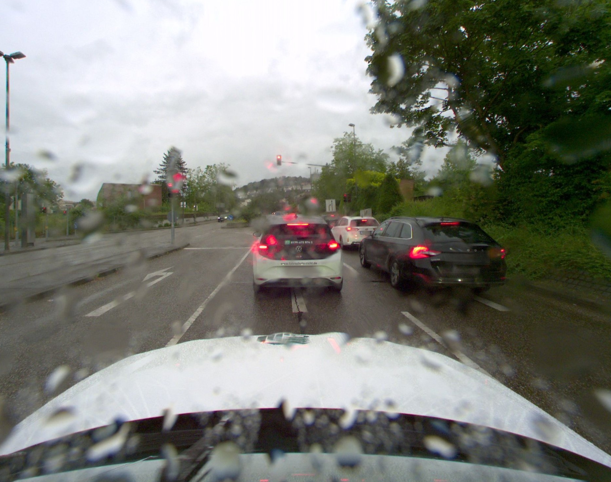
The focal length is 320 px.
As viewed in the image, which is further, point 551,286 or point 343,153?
point 343,153

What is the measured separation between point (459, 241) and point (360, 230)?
761 cm

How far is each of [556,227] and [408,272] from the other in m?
5.64

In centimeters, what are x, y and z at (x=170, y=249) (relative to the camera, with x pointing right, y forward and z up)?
(-583, 1329, -35)

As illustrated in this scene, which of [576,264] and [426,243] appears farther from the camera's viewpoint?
[576,264]

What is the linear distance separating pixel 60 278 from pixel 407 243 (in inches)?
303

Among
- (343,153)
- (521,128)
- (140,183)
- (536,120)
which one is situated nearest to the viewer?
(536,120)

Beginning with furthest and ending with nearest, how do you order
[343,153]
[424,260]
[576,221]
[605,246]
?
[343,153]
[576,221]
[605,246]
[424,260]

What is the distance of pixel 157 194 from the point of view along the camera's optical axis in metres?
75.9

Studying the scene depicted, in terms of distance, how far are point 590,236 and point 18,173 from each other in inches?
3422

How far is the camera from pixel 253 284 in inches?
231

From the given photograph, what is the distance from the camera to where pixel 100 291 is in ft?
20.8

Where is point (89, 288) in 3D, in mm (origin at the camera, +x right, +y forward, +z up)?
(-4751, 6686, -1020)

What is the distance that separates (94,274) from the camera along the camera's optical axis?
25.0ft

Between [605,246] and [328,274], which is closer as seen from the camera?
[328,274]

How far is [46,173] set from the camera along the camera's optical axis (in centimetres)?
6868

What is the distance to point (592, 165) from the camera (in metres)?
8.53

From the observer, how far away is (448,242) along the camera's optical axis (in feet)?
18.9

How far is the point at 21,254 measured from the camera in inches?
551

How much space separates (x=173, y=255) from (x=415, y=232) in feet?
30.8

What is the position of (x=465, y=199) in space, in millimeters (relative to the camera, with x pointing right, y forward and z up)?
(5668, 11967, 1519)

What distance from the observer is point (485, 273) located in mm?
5712

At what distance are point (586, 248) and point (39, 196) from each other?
83889mm
